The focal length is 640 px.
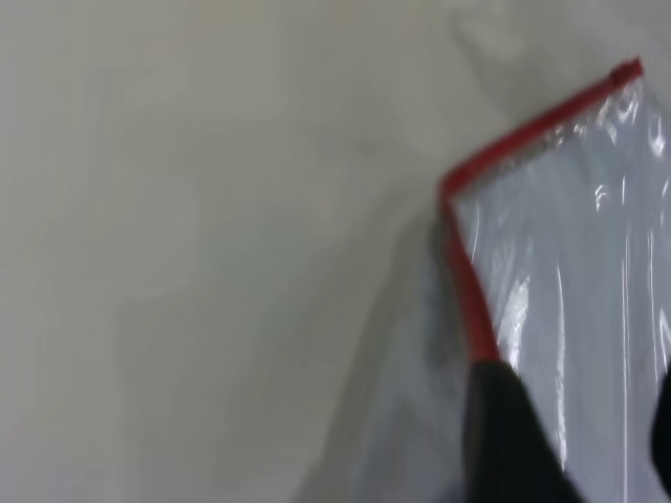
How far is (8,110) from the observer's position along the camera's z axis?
271 millimetres

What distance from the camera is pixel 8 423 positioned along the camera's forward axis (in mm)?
225

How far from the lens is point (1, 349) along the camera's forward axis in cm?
23.5

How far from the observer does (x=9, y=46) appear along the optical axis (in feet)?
0.926
